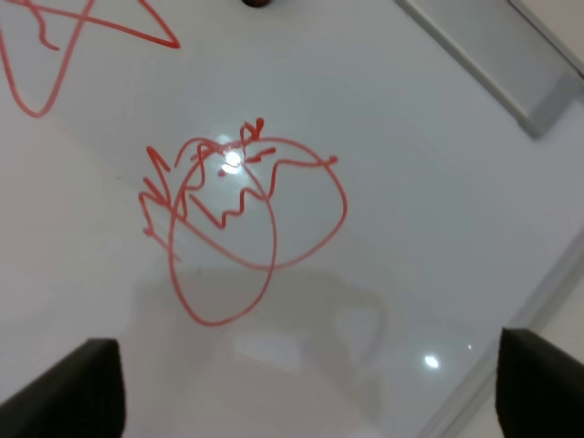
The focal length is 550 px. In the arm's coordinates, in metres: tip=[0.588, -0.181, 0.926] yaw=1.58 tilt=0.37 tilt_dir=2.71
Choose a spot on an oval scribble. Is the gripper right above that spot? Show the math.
Oval scribble: pixel (242, 220)
Going straight down, the gripper lands at: (233, 253)
Gap right in the image ≈ 0.004 m
Gap up in the image ≈ 0.018 m
Image right, in the arm's axes = (cos(yaw), sin(yaw)) = (cos(1.58), sin(1.58)) = (-0.009, 1.000)
Image up, in the arm's axes = (-sin(yaw), cos(yaw)) = (-1.000, -0.009)
Move = gap right × image right + gap up × image up = 0.004 × (-0.009, 1.000) + 0.018 × (-1.000, -0.009) = (-0.018, 0.004) m
Target = tip + move = (0.588, -0.181) + (-0.018, 0.004) = (0.570, -0.177) m
Length of the move = √((-0.018)² + 0.004²) = 0.018 m
Lined up (within 0.02 m)? 0.018 < 0.02, so yes
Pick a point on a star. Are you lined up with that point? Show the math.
Star: pixel (55, 46)
Going straight down, the gripper lands at: (233, 253)
Gap right in the image ≈ -0.088 m
Gap up in the image ≈ 0.106 m
Image right, in the arm's axes = (cos(yaw), sin(yaw)) = (cos(1.58), sin(1.58)) = (-0.009, 1.000)
Image up, in the arm's axes = (-sin(yaw), cos(yaw)) = (-1.000, -0.009)
Move = gap right × image right + gap up × image up = -0.088 × (-0.009, 1.000) + 0.106 × (-1.000, -0.009) = (-0.105, -0.089) m
Target = tip + move = (0.588, -0.181) + (-0.105, -0.089) = (0.483, -0.270) m
Length of the move = √((-0.105)² + (-0.089)²) = 0.138 m
Lined up (within 0.02 m)? 0.138 ≥ 0.02, so no
